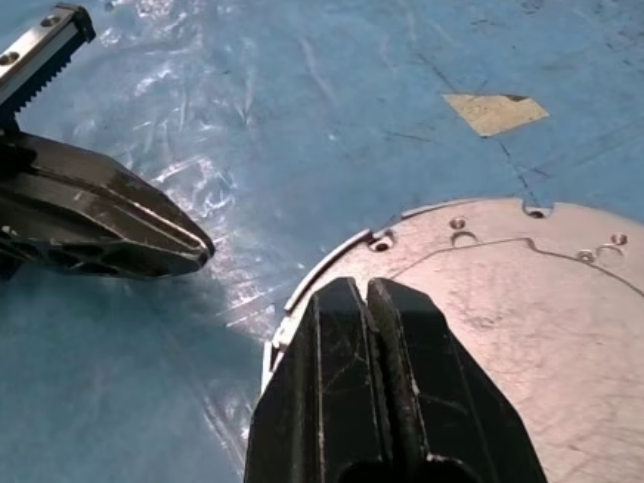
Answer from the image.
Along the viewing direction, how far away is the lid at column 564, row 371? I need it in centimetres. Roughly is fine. about 11 centimeters
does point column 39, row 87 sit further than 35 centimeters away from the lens no
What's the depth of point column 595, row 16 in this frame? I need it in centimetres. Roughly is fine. about 23 centimeters
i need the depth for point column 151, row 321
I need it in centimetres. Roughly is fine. about 18 centimeters
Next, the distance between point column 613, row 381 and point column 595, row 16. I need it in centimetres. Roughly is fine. about 18 centimeters
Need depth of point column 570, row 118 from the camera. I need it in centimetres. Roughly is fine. about 20 centimeters
